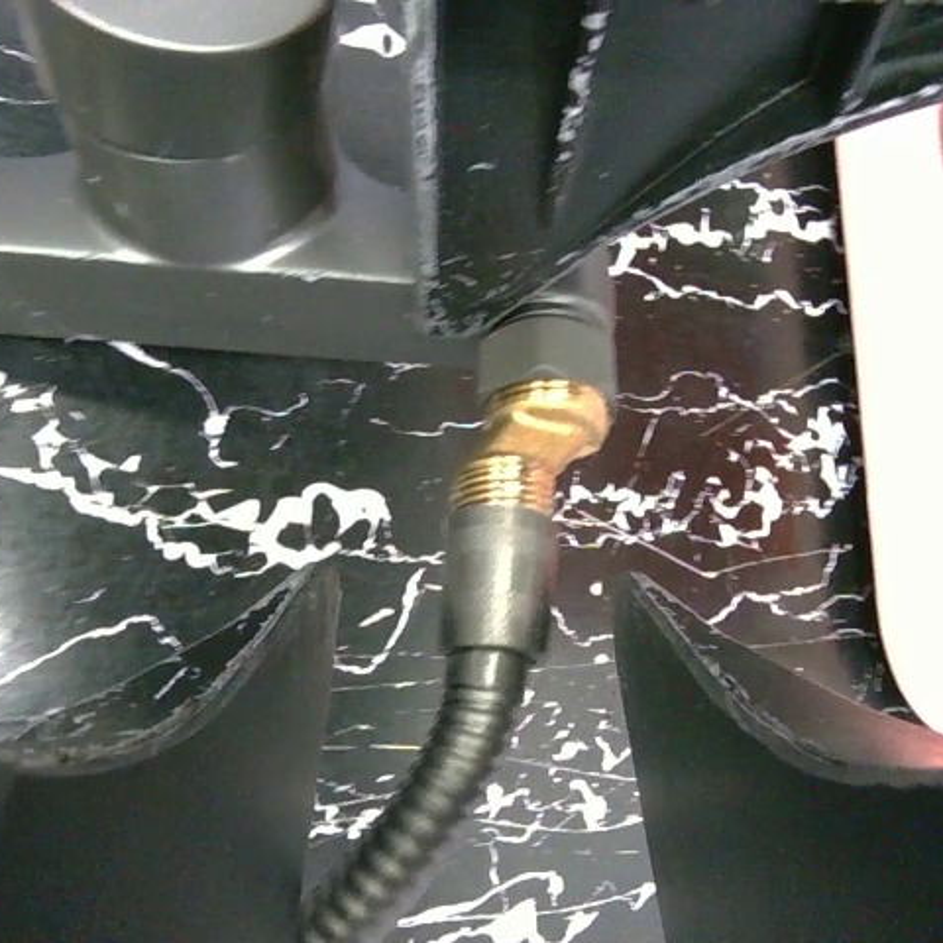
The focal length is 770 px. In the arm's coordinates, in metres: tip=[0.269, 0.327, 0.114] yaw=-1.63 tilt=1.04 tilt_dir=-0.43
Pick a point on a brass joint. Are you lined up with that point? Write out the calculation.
Brass joint: pixel (545, 423)
Where the gripper would land if it went straight down: (472, 580)
Error right in the image ≈ 0.008 m
Error up in the image ≈ 0.030 m
Image right, in the arm's axes = (cos(yaw), sin(yaw)) = (cos(-1.63), sin(-1.63)) = (-0.059, -0.998)
Image up, in the arm's axes = (-sin(yaw), cos(yaw)) = (0.998, -0.059)
Move = error right * image right + error up * image up = 0.008 * (-0.059, -0.998) + 0.030 * (0.998, -0.059) = (0.029, -0.010) m
Target = tip + move = (0.269, 0.327) + (0.029, -0.010) = (0.298, 0.317) m
Distance to move = sqrt(0.029^2 + (-0.010)^2) = 0.031 m
Lined up (within 0.02 m)? 0.031 >= 0.02, so no
